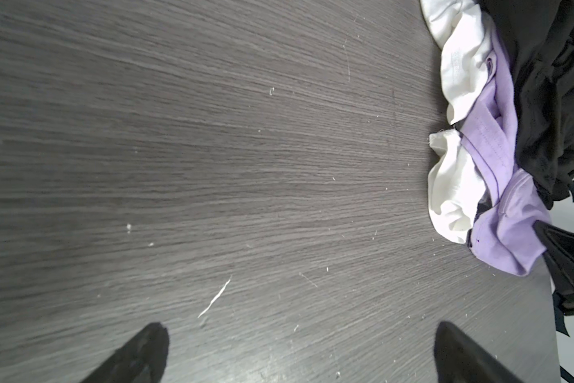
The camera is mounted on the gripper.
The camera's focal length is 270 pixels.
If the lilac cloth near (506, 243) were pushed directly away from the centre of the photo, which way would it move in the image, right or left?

Right.

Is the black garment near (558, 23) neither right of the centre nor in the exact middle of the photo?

No.

